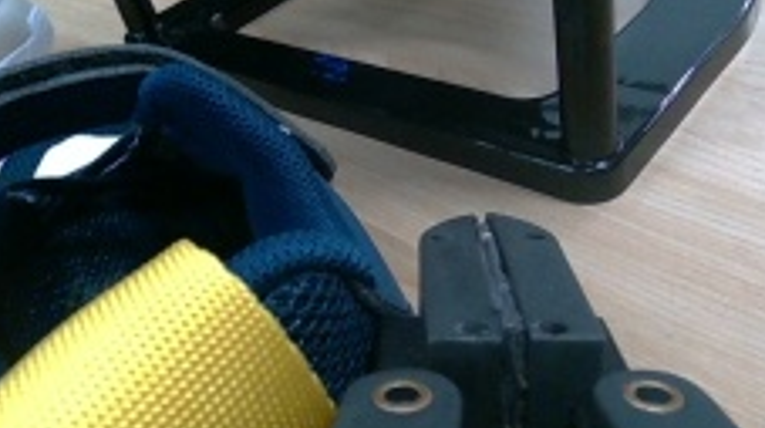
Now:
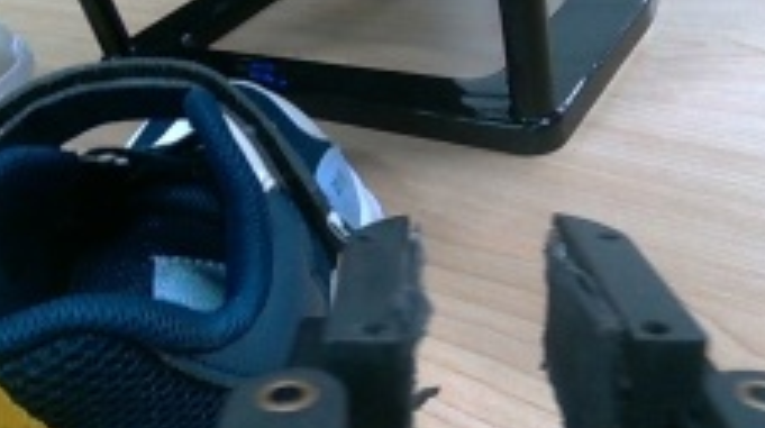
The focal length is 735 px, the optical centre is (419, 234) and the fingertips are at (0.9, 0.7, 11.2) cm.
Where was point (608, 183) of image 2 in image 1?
[671, 252]
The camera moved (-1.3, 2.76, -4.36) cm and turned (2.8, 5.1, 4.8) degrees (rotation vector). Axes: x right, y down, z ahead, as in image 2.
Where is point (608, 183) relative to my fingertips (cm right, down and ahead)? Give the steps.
In image 1: (671, 252)
Lens distortion: small
Without the rotation = (671, 252) rotated by (-2.8, -5.1, -4.8) degrees = (602, 269)
Parallax in y = 269 - 183 = 86 px
Pixels from centre = 269 - 234 = 35 px
Depth = (focal length * move down - pixels from centre * move ahead) / parallax = (735 * 2.76 - 35 * (-4.36)) / 86 = (2028.6 - (-152.6)) / 86 = 2181.2 / 86 = 25.4 cm
Right of the camera = (x - centre x) * depth / focal length = (608 - 419) * 25.4 / 735 = 6.5 cm
Down from the camera = (y - centre y) * depth / focal length = (183 - 234) * 25.4 / 735 = -1.8 cm
Offset = (right, down, depth) - fingertips = (6.5, -1.8, 25.4) - (0.9, 0.7, 11.2) = (5.6, -2.5, 14.2) cm
Between the fingers? no
